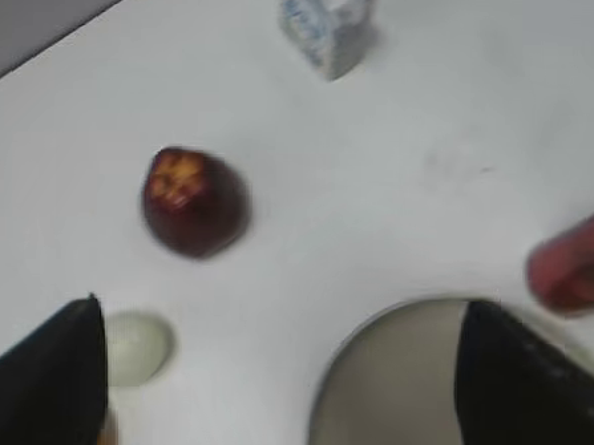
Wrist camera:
A string stretched from the surface at (332, 40) to the surface at (238, 13) would measure 113 mm.
In this image, the depth of the surface at (368, 105) is roughly 502 mm.
The camera is separated from the surface at (234, 170) by 486 mm.
By my estimate, the surface at (67, 187) is 480 mm from the camera.
The straight-line distance between the surface at (234, 170) and the surface at (368, 105) is 116 mm.
Between the surface at (238, 13) and the surface at (419, 328), the lens is nearest to the surface at (419, 328).
